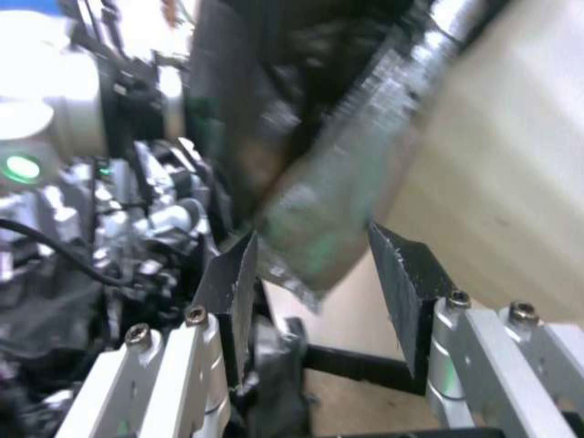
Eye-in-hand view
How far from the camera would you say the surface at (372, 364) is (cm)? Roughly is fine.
around 62 centimetres
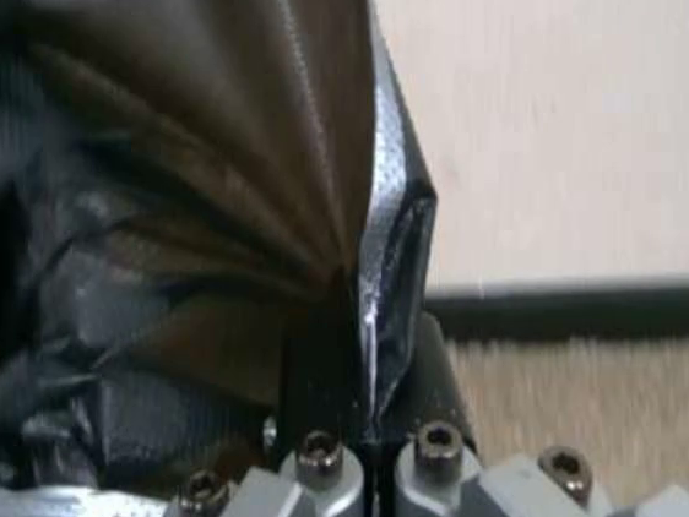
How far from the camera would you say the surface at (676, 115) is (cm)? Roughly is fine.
around 45 centimetres
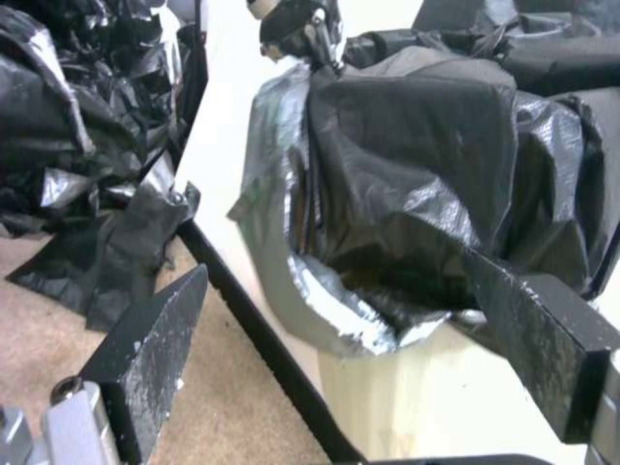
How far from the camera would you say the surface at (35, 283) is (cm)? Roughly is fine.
around 47 centimetres
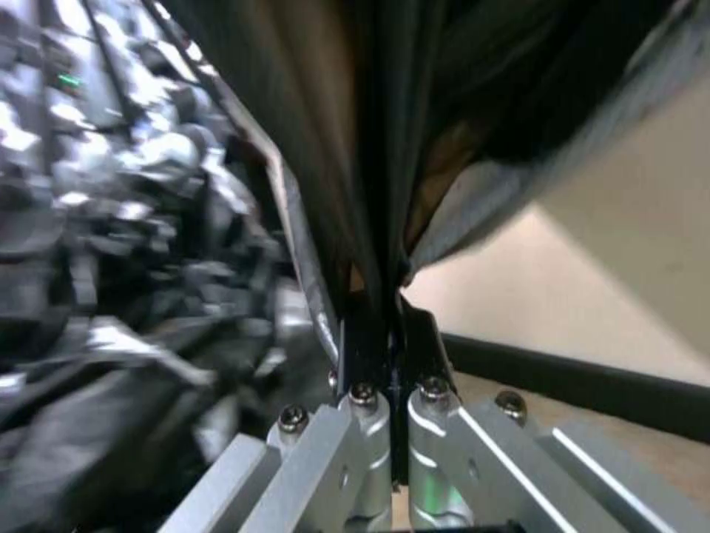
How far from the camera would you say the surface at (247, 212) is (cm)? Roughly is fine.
around 70 centimetres
